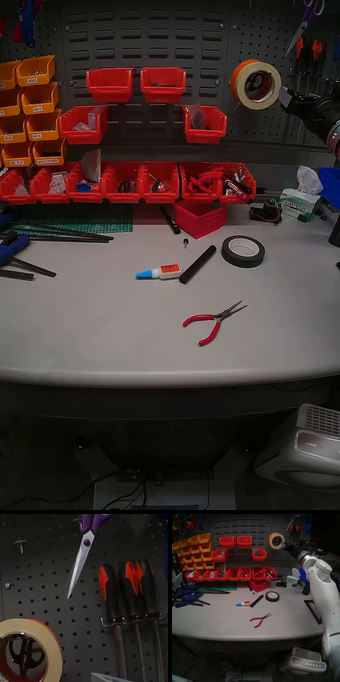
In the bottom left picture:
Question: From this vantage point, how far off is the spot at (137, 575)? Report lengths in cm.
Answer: It's about 35.1 centimeters away.

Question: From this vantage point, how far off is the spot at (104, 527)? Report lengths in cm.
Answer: It's about 39.9 centimeters away.

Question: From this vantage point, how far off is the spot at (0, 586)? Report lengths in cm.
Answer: It's about 36.0 centimeters away.

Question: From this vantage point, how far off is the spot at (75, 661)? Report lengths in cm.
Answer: It's about 33.4 centimeters away.

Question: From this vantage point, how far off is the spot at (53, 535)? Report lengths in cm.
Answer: It's about 39.1 centimeters away.

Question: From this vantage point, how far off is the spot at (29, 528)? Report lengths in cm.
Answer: It's about 39.3 centimeters away.

